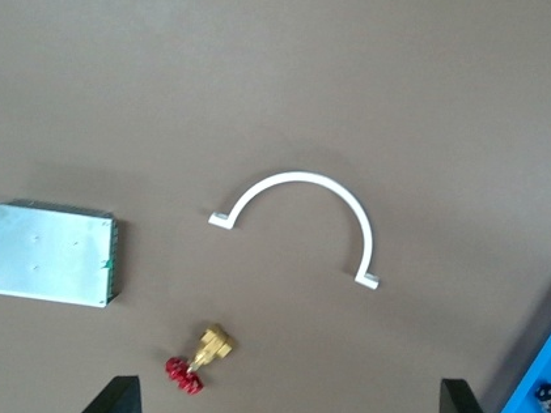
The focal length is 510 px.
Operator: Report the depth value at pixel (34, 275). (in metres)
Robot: 0.568 m
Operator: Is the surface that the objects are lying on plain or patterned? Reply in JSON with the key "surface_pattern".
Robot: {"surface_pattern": "plain"}
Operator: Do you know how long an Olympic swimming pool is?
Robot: An Olympic swimming pool is 50 metres long.
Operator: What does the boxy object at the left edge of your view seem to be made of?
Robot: It seems to be made of shiny, silvery metal.
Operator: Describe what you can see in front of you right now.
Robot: I'm looking at a plain grey-brown surface with a few separate objects on it: a white curved piece, a brass fitting with a red handle and a flat silvery box at the left. Part of something bright blue shows in the bottom right corner. Two dark shapes, probably my gripper's fingers, stick up from the bottom edge.
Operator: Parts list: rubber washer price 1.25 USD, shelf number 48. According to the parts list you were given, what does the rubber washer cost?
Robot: The rubber washer costs 1.25 USD.
